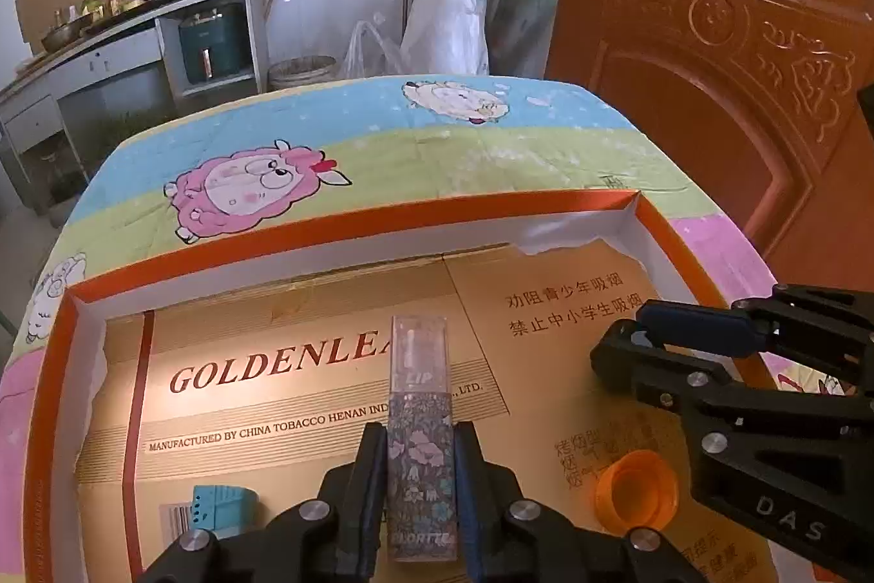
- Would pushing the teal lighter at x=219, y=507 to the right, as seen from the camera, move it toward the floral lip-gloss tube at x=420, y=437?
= yes
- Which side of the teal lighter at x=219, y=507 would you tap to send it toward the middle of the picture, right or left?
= left
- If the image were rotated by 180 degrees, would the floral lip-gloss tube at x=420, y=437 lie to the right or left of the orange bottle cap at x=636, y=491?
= right
